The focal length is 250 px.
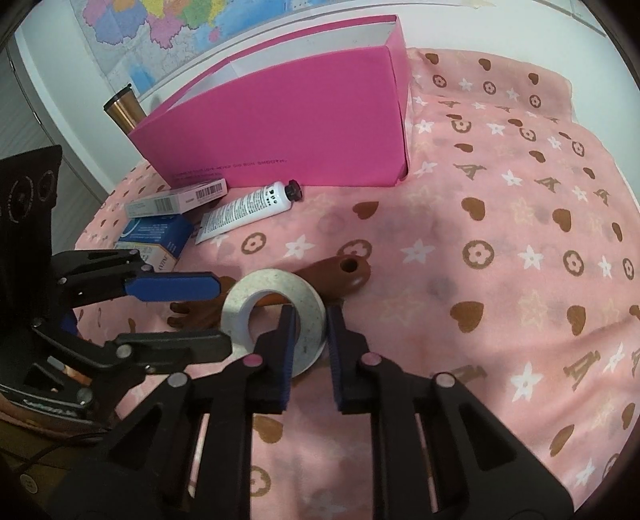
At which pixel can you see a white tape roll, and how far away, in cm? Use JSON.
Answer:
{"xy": [310, 316], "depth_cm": 11.7}

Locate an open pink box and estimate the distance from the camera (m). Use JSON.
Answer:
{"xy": [280, 124], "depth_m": 0.154}

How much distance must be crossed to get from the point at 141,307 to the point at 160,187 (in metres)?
0.22

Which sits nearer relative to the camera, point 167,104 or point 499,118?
point 499,118

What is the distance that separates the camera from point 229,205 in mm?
198

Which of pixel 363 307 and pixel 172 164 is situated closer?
pixel 363 307

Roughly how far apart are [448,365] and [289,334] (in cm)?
7.7

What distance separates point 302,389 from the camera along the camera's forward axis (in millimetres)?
111

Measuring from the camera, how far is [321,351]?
0.12 metres

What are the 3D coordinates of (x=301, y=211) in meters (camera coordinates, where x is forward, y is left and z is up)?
(0.188, 0.007, 0.031)

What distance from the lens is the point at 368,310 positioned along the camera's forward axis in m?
0.13

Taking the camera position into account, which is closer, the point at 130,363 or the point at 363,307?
the point at 130,363

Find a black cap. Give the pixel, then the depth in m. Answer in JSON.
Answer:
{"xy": [294, 191], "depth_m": 0.182}

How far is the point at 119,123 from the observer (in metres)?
0.38

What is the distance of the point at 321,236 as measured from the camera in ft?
0.55

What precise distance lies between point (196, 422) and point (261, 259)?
12.3 cm

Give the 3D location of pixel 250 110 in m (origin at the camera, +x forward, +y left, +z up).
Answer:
(0.149, 0.043, 0.100)

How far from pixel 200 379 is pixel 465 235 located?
156 millimetres

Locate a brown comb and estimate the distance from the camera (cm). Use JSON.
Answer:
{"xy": [340, 274], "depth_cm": 13.0}

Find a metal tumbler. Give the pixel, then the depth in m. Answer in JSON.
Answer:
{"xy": [122, 108], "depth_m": 0.358}

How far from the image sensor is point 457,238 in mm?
132

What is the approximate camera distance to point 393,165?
0.514 ft
